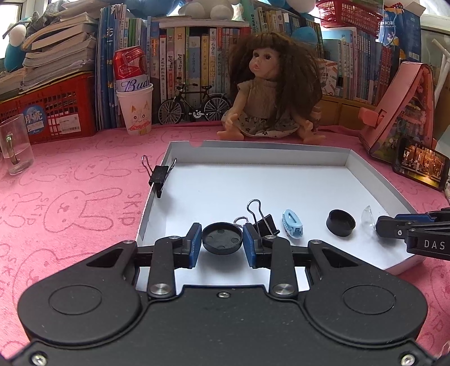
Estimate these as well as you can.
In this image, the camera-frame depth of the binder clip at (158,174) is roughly 8.2 inches.
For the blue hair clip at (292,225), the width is 0.7 inches.
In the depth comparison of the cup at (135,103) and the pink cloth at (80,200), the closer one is the pink cloth.
